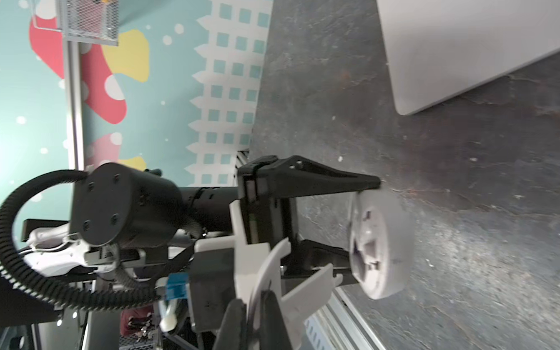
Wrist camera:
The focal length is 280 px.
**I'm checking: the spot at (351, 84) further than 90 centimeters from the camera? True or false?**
false

